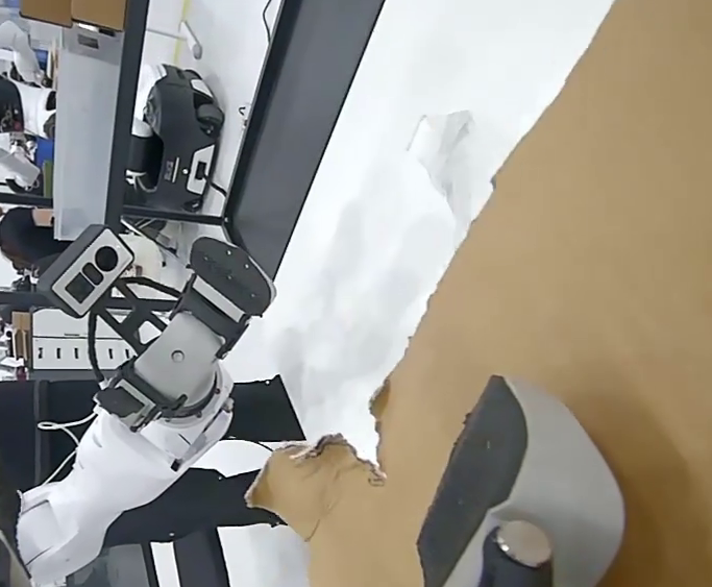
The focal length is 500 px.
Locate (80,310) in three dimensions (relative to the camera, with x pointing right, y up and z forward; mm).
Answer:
(-201, -14, 343)

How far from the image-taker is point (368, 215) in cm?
44.1

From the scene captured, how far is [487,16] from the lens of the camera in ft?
1.151

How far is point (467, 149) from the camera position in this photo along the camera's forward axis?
1.173ft

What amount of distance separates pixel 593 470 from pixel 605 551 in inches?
0.44

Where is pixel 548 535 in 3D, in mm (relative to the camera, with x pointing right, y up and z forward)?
(28, -36, 75)

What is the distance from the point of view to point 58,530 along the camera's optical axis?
17.53 inches

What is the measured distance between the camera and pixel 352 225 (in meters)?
0.457

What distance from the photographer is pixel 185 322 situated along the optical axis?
0.322 m

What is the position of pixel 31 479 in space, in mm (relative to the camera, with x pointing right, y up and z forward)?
(-503, -292, 682)

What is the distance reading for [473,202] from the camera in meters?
0.346

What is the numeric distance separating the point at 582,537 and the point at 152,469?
45.3 centimetres

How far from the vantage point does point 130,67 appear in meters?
0.602

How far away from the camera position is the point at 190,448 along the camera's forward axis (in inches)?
17.47

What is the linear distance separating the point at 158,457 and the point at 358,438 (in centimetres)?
19.1
